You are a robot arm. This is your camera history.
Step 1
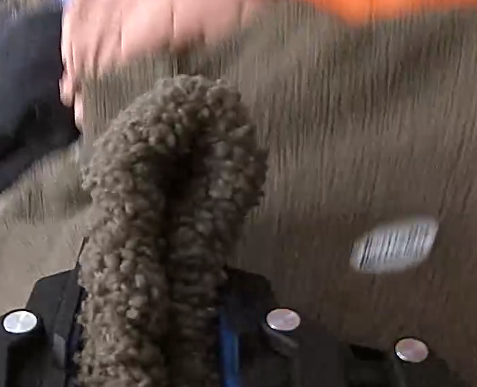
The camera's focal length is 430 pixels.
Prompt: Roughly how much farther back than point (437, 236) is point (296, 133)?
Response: Around 0.074 m, I think.

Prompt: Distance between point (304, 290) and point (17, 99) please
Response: Close to 0.364 m.

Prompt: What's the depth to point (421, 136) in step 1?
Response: That's 0.217 m.

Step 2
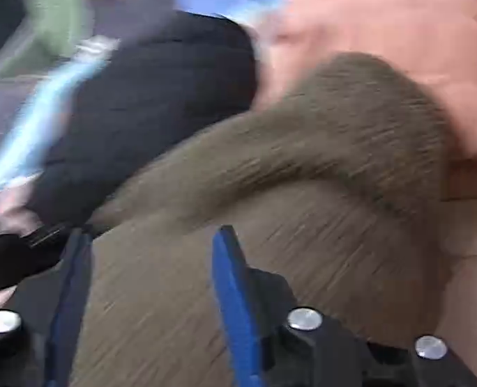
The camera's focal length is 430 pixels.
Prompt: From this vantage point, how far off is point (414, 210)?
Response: It's 0.192 m away.

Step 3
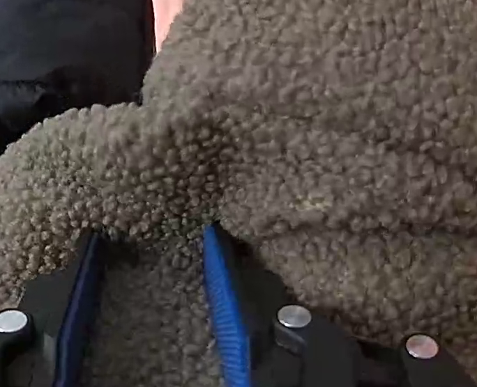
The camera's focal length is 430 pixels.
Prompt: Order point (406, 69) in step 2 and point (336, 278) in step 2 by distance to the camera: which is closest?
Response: It looks like point (336, 278) in step 2 is nearer.

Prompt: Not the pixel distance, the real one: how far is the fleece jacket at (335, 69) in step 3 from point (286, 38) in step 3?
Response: It's about 0.015 m.

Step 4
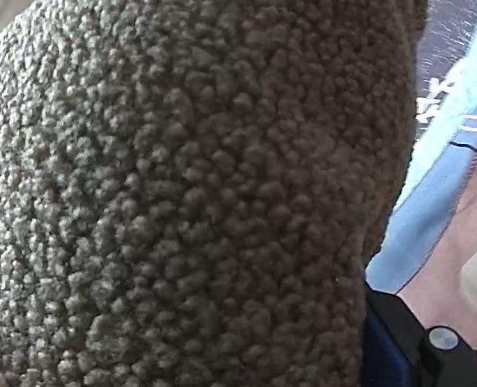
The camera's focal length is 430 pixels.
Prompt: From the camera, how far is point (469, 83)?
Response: Point (469, 83) sits about 0.355 m away.

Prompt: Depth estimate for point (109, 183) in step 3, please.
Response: I'd estimate 0.102 m.

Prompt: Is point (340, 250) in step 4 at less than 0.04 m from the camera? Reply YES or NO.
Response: NO

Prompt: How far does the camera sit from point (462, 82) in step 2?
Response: Somewhere near 0.279 m.

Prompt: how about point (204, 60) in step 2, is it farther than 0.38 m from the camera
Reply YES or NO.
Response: YES

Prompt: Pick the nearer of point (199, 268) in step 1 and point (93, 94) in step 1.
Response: Should be point (199, 268) in step 1.

